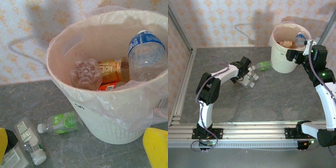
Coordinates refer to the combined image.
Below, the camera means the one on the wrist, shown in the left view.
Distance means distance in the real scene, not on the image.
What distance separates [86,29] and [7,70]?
0.49 m

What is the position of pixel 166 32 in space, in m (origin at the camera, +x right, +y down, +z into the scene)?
(0.168, -0.105, 0.288)

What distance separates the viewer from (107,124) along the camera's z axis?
29.8 cm

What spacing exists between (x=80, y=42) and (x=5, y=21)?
0.30 m

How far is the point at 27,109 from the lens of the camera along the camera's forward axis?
593mm

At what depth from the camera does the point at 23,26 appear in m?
0.49

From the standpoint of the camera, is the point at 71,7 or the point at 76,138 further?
the point at 76,138

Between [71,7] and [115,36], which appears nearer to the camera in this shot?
[115,36]

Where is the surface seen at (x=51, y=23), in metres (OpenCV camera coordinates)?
(-0.117, -0.212, 0.471)

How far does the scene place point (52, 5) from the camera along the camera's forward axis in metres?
0.42

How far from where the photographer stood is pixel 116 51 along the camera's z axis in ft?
1.43

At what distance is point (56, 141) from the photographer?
47.5 centimetres

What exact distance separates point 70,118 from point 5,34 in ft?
1.35

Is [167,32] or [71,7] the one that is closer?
[167,32]

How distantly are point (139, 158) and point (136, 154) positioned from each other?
0.01 metres

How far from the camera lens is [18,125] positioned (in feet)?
1.56

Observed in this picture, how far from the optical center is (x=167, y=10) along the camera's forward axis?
0.42m
